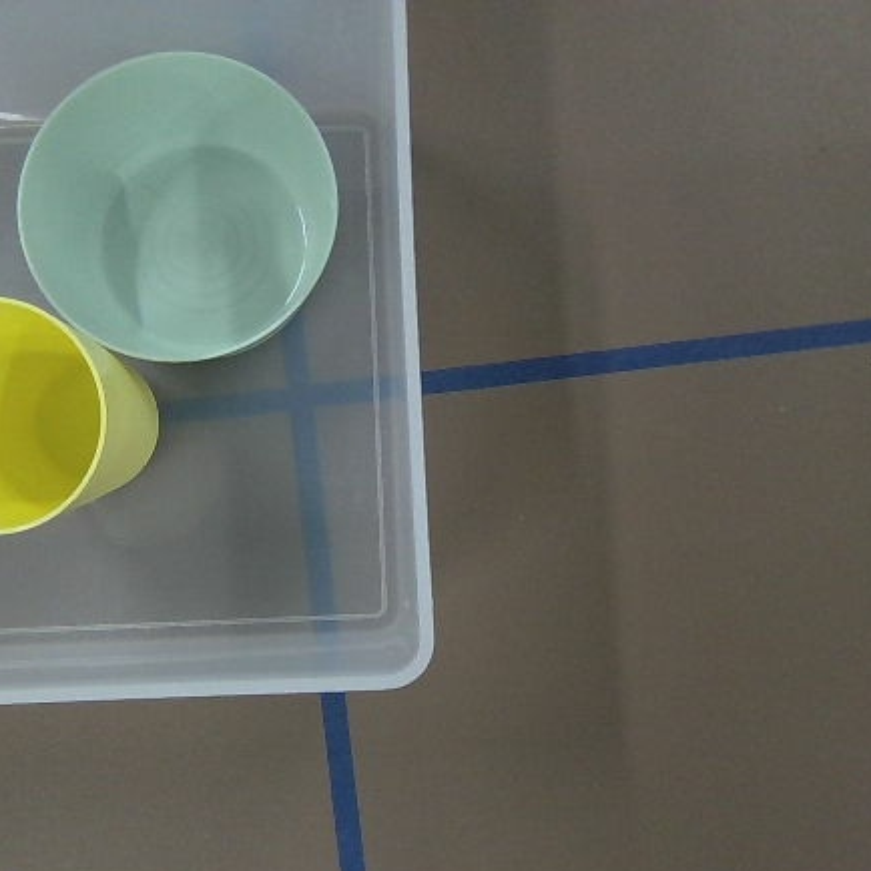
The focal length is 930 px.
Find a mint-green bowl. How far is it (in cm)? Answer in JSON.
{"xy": [179, 191], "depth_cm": 39.4}
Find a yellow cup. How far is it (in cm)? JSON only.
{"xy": [15, 420], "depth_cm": 37.2}
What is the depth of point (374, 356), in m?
0.392
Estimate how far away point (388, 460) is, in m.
0.387
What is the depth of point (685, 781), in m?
0.380
